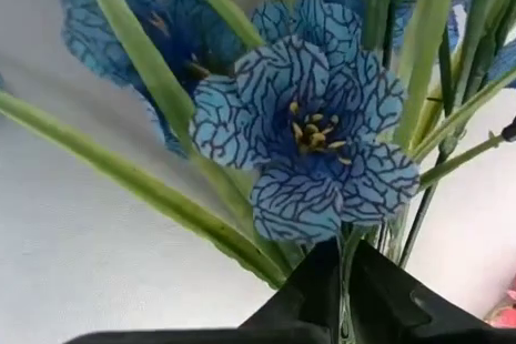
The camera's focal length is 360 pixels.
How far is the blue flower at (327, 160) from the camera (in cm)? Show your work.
Real span ~ 4.7 cm
Endpoints: (256, 49), (368, 224)
Apparent span = sqrt((368 - 256)**2 + (224 - 49)**2) = 208 px
Distance = focal length * real span / apparent span = 360 * 4.7 / 208 = 8.1 cm
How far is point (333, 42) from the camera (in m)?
0.087
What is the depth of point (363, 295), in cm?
8.1
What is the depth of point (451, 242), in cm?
15.2
